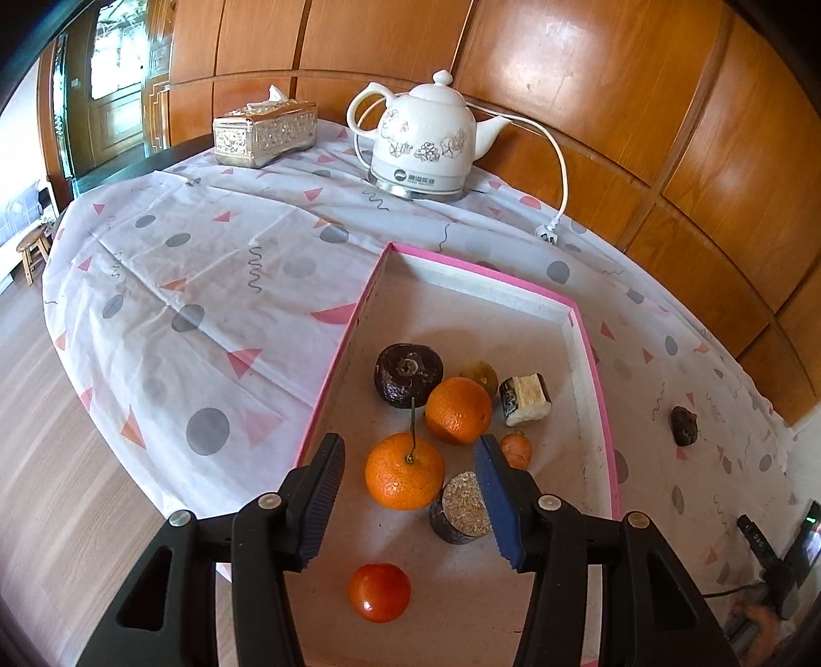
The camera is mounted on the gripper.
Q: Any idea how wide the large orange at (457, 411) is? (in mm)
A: approximately 38 mm
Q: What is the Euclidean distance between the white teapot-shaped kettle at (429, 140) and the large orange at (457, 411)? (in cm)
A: approximately 35.3 cm
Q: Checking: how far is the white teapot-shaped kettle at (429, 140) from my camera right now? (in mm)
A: approximately 337 mm
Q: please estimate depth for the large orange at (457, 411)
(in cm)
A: approximately 16.6 cm
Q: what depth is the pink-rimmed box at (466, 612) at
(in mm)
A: approximately 126 mm
